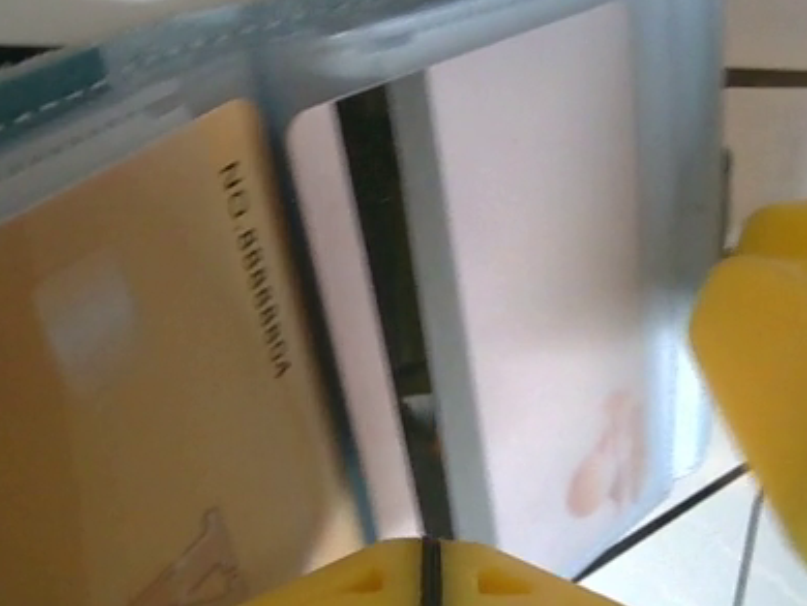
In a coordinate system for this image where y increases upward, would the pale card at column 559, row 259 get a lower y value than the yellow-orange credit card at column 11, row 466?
no

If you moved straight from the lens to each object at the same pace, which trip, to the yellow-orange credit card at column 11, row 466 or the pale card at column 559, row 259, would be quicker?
the yellow-orange credit card

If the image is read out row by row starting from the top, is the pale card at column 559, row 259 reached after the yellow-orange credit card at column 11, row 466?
no

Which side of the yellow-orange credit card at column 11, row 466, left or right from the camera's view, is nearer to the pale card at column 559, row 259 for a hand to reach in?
right

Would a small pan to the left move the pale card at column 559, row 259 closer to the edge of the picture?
yes

